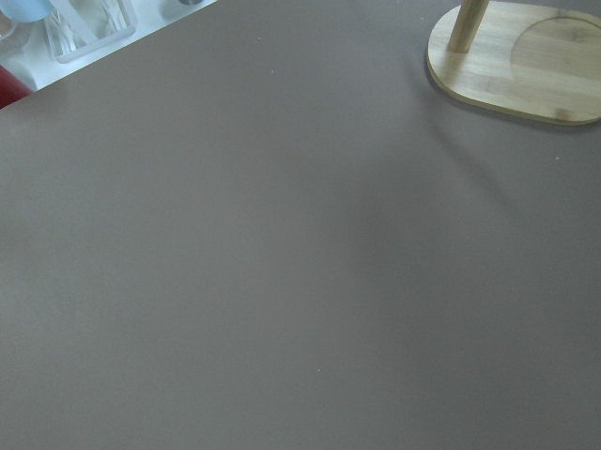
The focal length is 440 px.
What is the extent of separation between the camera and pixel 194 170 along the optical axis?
1.629 ft

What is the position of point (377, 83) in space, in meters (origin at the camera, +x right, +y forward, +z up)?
(0.087, 0.500, 0.165)

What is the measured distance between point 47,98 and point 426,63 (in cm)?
46.1

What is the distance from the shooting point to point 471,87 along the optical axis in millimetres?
479

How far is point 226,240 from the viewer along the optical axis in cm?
47.3

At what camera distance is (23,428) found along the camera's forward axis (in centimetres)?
44.5

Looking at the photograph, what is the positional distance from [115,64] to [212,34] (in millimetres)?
127

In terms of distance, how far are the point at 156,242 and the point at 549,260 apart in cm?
40.9

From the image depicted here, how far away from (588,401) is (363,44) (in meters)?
0.437

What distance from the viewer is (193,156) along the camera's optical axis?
0.501m

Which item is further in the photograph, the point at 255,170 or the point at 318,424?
the point at 255,170

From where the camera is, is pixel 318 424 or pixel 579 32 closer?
pixel 318 424

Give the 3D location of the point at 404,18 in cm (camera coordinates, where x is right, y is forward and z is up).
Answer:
(12.2, 51.7, 24.9)

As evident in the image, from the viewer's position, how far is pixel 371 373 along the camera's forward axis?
425 millimetres

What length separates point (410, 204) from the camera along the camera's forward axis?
1.515 feet

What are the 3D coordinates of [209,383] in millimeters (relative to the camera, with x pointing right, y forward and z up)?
(-91, 438, -157)

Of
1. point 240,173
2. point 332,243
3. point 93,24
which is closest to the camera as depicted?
point 332,243

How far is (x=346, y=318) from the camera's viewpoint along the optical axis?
44.0 cm

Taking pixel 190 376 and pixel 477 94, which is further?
pixel 477 94

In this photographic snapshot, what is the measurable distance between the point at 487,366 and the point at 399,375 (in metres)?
0.084

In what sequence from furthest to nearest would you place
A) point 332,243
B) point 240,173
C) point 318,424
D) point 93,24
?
point 93,24 → point 240,173 → point 332,243 → point 318,424

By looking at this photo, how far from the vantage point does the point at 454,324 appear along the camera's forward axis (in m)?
0.428

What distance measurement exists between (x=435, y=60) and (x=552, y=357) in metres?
0.333
